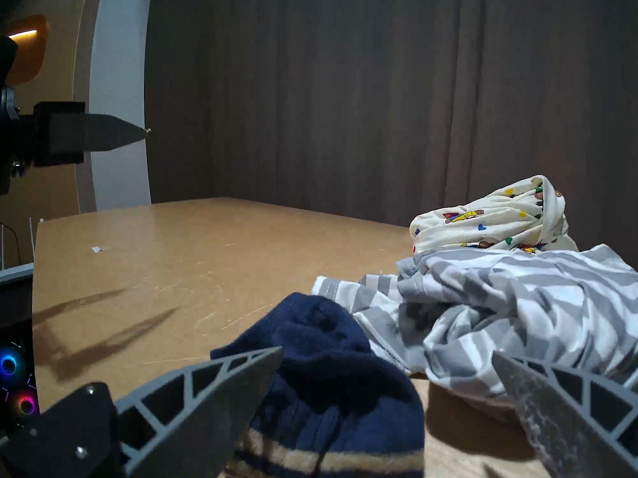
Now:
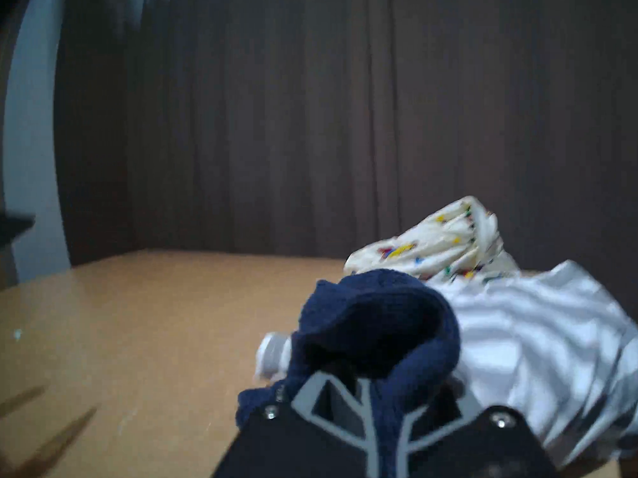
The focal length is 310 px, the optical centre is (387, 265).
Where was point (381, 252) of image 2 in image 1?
[447, 216]
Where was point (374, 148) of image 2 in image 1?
[451, 124]
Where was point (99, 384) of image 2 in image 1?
[177, 294]
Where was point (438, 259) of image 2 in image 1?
[501, 228]
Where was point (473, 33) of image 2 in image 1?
[565, 18]
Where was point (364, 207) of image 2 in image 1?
[432, 182]
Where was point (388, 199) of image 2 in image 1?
[457, 177]
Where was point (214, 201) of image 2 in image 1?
[290, 162]
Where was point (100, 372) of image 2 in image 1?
[178, 285]
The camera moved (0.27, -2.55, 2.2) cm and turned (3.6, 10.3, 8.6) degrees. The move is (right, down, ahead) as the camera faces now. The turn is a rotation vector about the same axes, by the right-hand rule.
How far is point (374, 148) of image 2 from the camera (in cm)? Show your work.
Same point in image 1: (451, 124)
Lens distortion: small
Without the rotation = (451, 124) rotated by (-3.6, -10.3, -8.6) degrees = (374, 145)
Parallax in y = 145 − 148 = -3 px, too small to triangulate
Estimated depth ≈ 105.8 cm
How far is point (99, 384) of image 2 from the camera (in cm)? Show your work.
Same point in image 1: (177, 294)
Lens distortion: too large to triangulate
Estimated depth ≈ 23.2 cm
